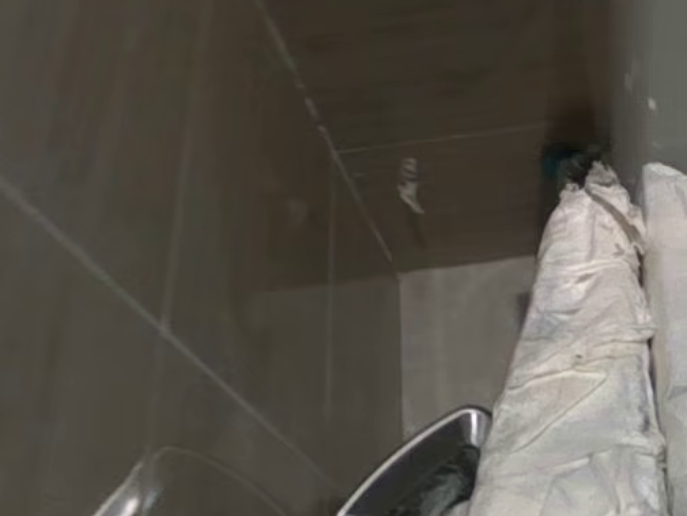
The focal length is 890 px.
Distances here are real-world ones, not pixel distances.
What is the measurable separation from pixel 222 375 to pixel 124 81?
0.197 meters

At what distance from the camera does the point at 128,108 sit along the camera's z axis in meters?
0.533

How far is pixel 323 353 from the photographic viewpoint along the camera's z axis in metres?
0.834

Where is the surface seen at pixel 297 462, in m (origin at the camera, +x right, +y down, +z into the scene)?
(-0.032, 0.159, 0.714)

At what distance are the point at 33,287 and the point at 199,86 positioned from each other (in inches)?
9.75

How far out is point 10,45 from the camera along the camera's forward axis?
1.422 feet

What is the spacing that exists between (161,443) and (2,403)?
0.439 ft

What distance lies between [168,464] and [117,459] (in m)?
0.051

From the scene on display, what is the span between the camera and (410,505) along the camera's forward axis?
2.491 feet

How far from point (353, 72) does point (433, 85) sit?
8.0cm

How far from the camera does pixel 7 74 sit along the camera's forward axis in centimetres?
42.9

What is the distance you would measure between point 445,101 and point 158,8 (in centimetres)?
38.2

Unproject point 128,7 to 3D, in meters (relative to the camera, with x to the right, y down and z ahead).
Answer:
(-0.119, -0.144, 0.547)

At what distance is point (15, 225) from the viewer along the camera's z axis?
42.1cm

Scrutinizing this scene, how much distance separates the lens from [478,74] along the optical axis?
868mm

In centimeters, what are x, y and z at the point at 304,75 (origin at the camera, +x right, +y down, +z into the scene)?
(-3.3, -17.3, 87.2)

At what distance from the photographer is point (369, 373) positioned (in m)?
0.977

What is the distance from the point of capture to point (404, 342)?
1.168 meters
